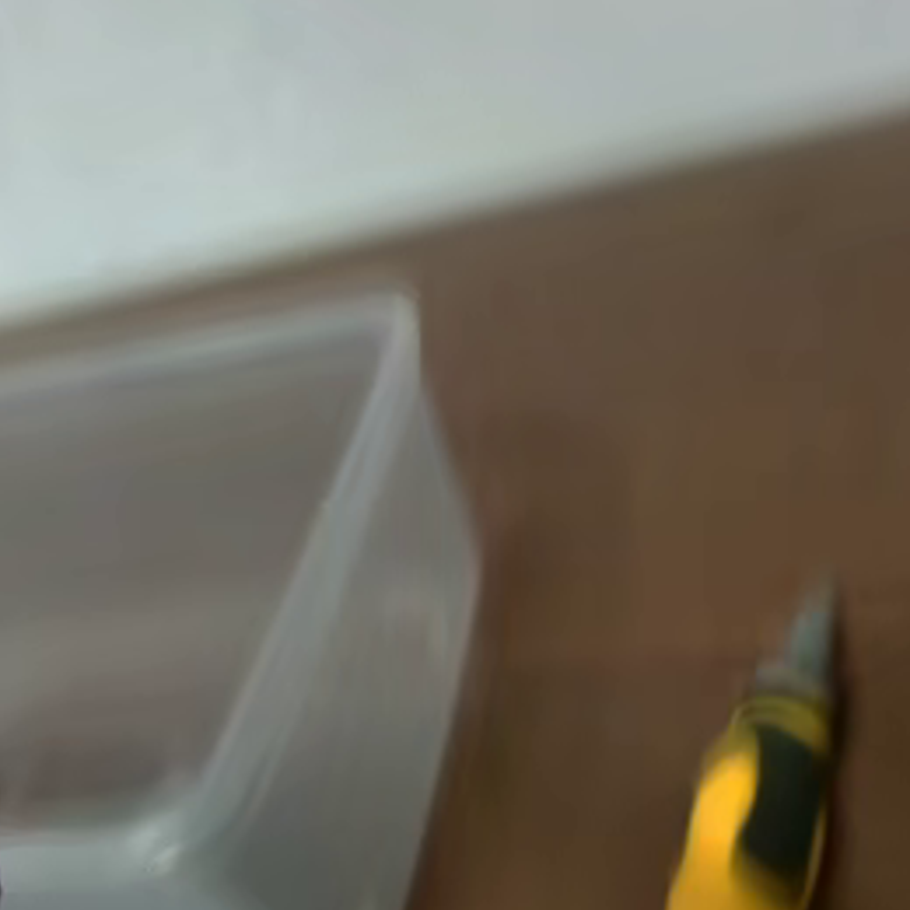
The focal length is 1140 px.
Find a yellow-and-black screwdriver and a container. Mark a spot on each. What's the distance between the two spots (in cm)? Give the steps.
Yellow-and-black screwdriver: pixel (747, 876), depth ≈ 22.7 cm
Container: pixel (99, 565), depth ≈ 41.2 cm
Difference in the image plane ≈ 20.4 cm
Depth difference = 41.2 - 22.7 = 18.5 cm
Distance = √(difference in the image plane² + depth difference²) = √(20.4² + 18.5²) = 27.5 cm
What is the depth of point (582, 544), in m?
0.361
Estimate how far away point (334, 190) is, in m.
0.614
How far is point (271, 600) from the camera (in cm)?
38.5
